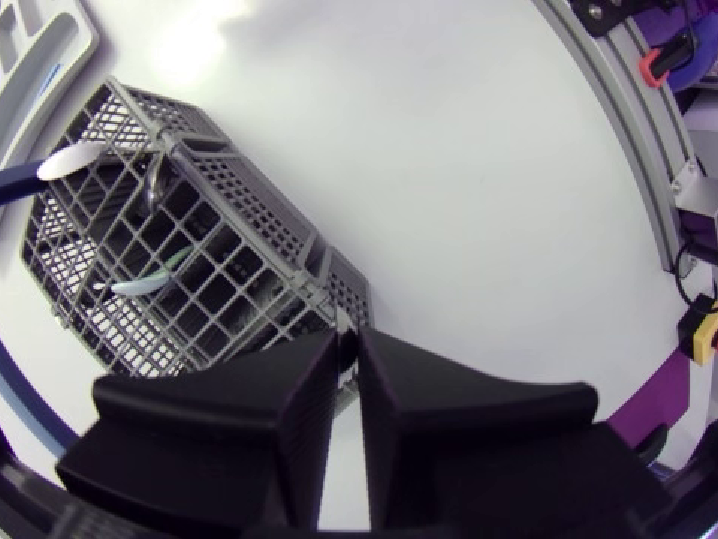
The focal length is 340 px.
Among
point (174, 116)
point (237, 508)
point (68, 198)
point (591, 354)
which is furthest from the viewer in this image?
point (591, 354)

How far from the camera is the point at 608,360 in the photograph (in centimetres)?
32.0

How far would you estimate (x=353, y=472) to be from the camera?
360 millimetres

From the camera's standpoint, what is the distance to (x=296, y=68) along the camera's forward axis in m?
0.23

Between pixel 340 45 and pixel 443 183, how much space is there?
137mm

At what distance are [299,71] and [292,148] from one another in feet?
0.21

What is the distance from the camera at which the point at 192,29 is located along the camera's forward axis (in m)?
0.21

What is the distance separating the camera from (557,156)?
249 mm

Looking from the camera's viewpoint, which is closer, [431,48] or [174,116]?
[174,116]

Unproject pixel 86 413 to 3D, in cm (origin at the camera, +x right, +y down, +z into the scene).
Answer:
(-40.0, 22.5, 34.7)

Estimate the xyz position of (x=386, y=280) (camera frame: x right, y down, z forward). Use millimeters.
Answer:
(23, 9, 281)

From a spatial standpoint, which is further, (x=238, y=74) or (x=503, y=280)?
(x=503, y=280)

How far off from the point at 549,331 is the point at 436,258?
0.15m

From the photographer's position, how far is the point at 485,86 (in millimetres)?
231

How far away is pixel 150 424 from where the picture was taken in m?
0.04

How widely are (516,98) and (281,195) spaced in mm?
210

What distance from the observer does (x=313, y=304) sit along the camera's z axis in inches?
6.07

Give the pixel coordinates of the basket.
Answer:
[172,256]
